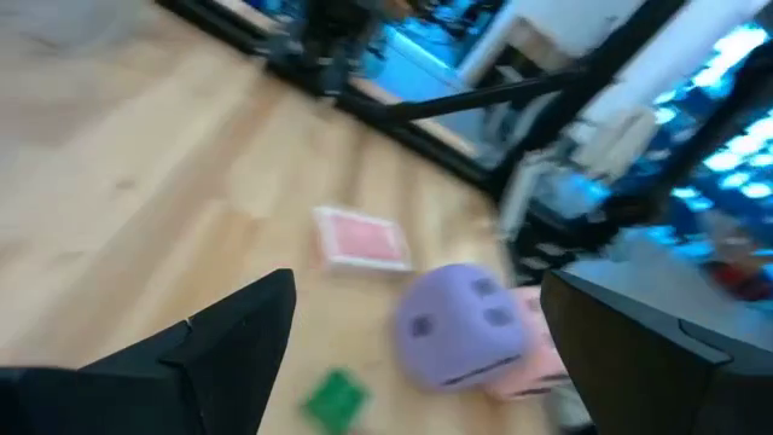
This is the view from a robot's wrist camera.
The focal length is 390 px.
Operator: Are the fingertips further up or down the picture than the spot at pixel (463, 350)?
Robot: up
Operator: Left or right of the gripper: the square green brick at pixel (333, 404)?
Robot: left
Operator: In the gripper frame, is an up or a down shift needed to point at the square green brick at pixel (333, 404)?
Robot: down
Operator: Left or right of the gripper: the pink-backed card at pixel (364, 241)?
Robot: left
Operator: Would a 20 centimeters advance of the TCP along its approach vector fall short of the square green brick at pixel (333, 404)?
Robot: no
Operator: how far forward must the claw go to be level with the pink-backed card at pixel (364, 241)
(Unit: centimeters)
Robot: 25.0
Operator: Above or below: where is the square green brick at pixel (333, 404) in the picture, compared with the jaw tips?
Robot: below
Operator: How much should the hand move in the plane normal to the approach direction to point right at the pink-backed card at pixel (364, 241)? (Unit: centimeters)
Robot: 3.5 to the left and 9.1 down
